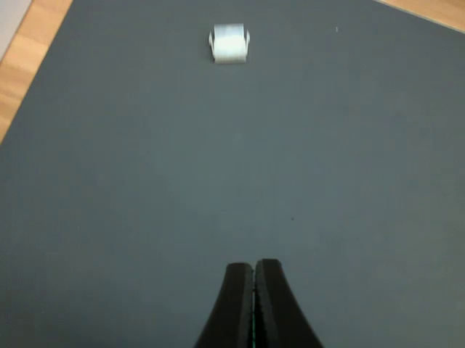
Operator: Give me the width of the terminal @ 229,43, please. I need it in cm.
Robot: Looks like 3.0 cm.
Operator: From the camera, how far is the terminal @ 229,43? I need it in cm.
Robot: The depth is 33.4 cm.
